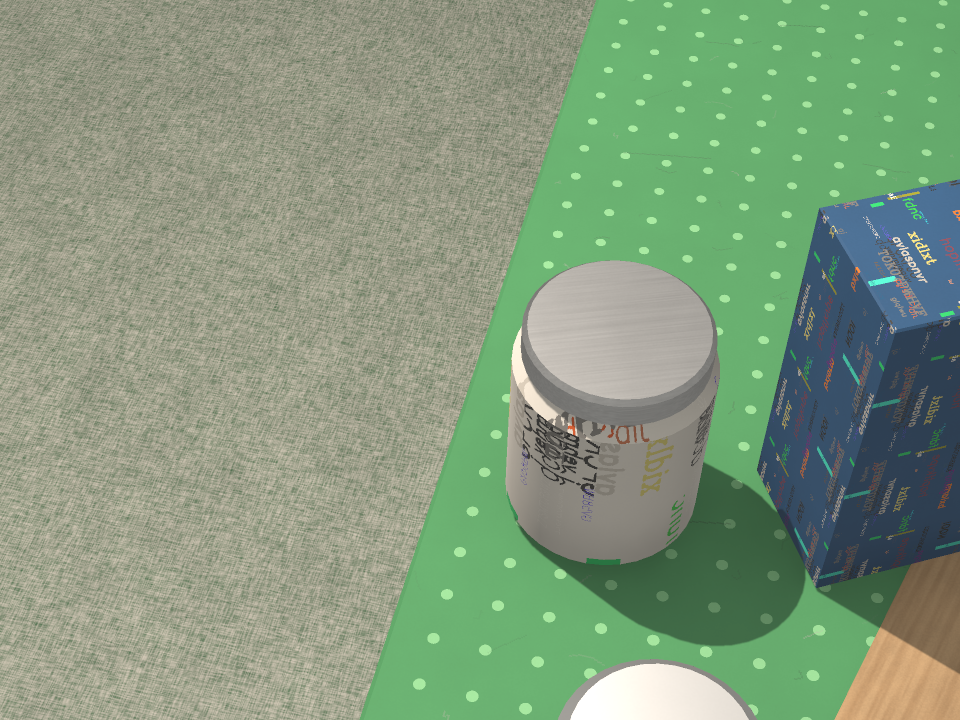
1. What depth would a depth sensor at the camera report for the surface at [661, 624]? Report lengths in centimeters.
67.8 centimetres.
2. What's the range from the camera to the jar at pixel [610, 411]? Report lengths in centimeters.
61.8 centimetres.
3. Depth to the surface at [681, 289], please. Report lengths in centimeters.
65.1 centimetres.
4. What distance separates the jar at pixel [610, 411] from the surface at [661, 624]? Report lengths in centimeters.
10.9 centimetres.
